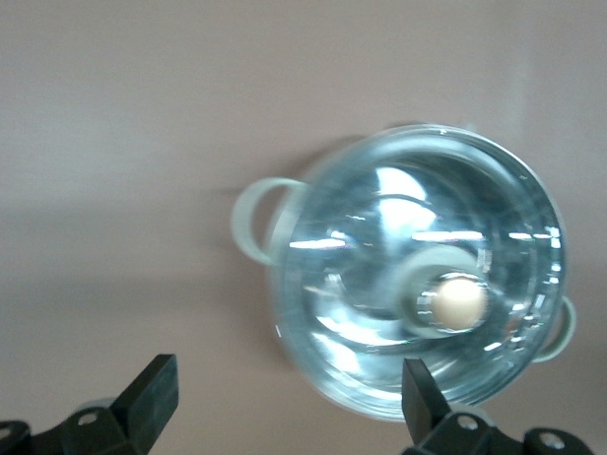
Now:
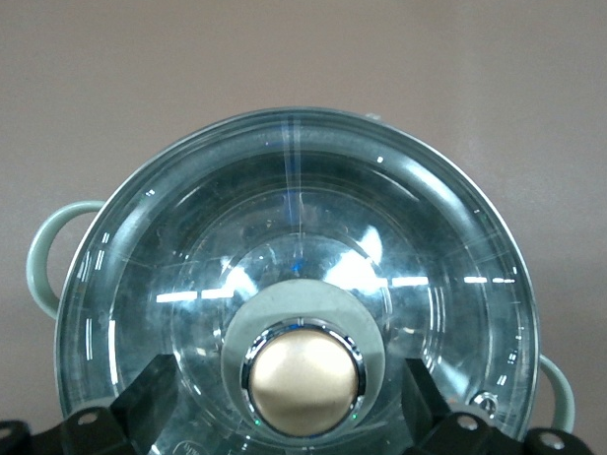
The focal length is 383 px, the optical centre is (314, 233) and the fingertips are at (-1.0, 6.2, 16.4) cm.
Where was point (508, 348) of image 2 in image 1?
[542, 286]
